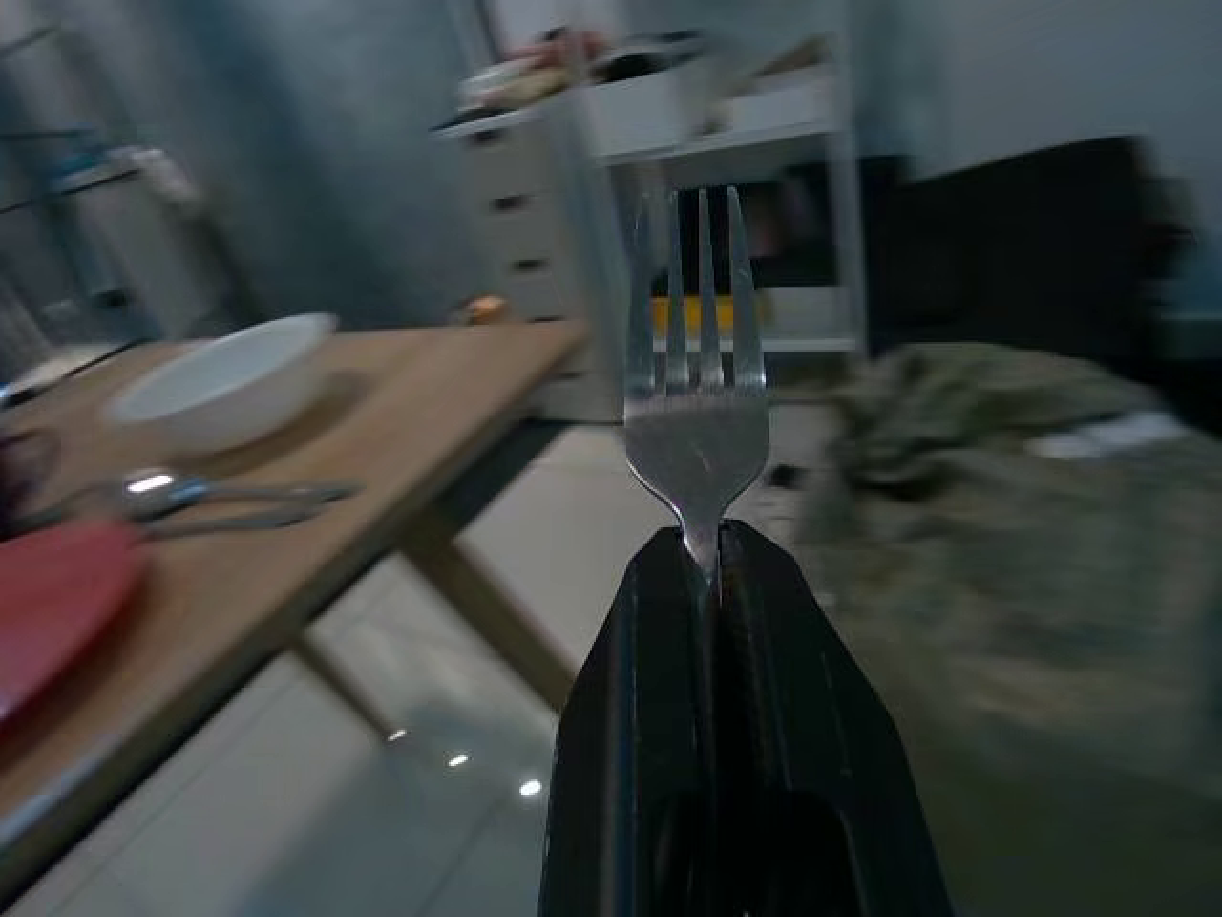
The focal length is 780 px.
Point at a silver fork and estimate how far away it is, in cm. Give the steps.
Location: (694, 430)
Opposite edges: (624, 396), (765, 386)
Apparent size = √((765 − 624)² + (396 − 386)²) = 141 px
Real size ≈ 2.3 cm
Distance from the camera = focal length × real size ÷ apparent size = 780 × 2.3 ÷ 141 = 12.7 cm
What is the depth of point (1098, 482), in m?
0.62
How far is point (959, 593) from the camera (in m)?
0.62
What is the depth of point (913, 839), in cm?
6.2
